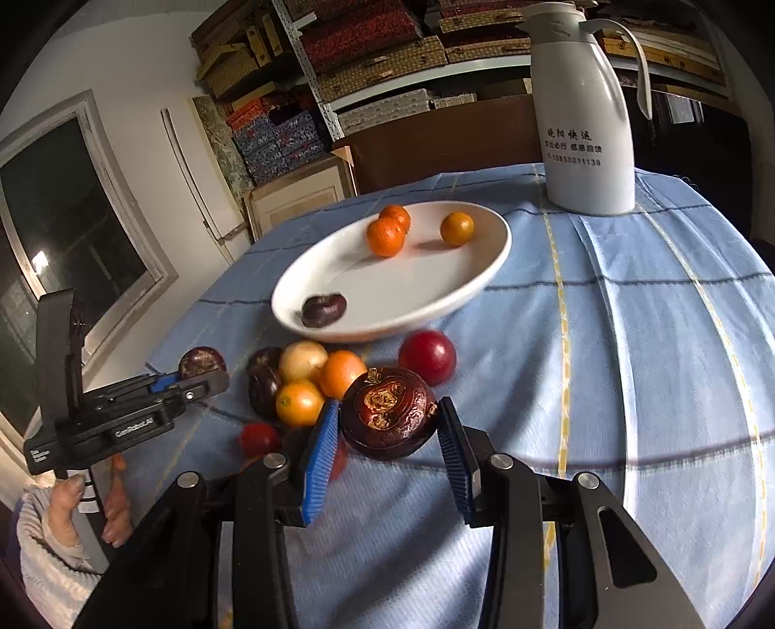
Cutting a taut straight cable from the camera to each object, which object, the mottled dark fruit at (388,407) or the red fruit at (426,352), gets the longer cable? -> The red fruit
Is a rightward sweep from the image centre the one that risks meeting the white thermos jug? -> Yes
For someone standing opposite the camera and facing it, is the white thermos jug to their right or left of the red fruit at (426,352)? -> Left
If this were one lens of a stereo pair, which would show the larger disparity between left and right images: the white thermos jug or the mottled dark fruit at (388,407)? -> The mottled dark fruit
